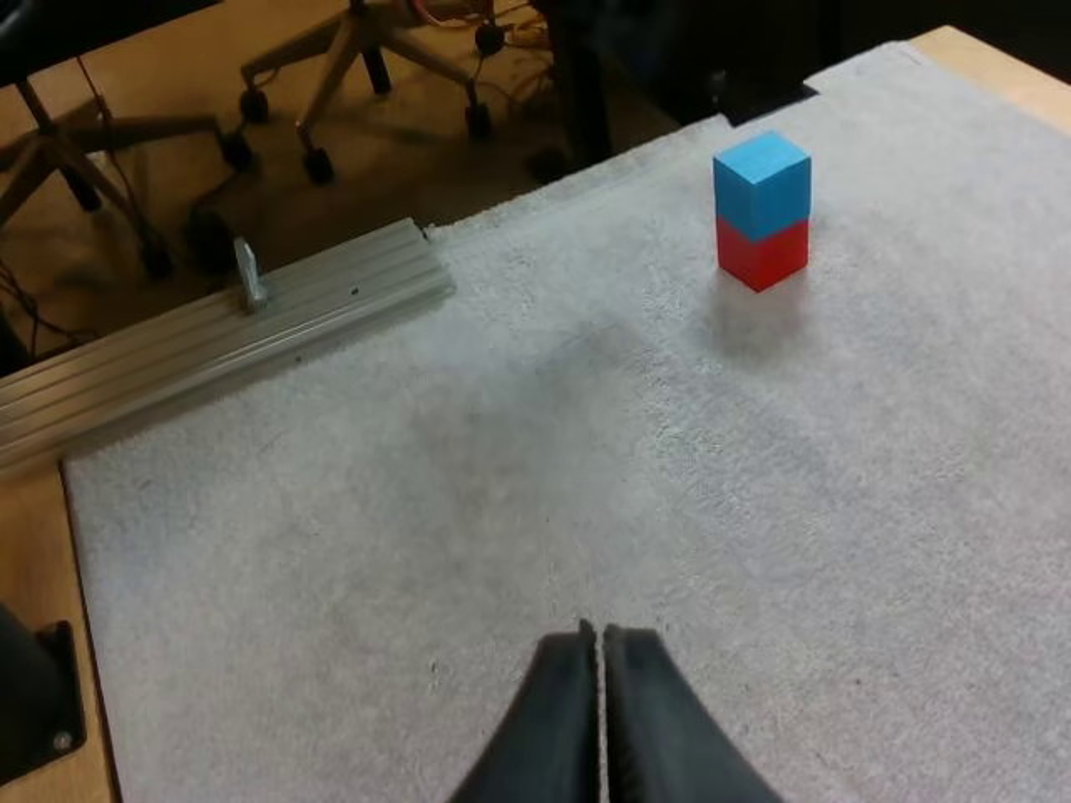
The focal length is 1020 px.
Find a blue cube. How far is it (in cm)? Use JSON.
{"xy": [763, 174], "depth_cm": 54.9}
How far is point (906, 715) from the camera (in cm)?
41.5
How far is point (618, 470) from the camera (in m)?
0.527
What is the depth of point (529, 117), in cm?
218.4
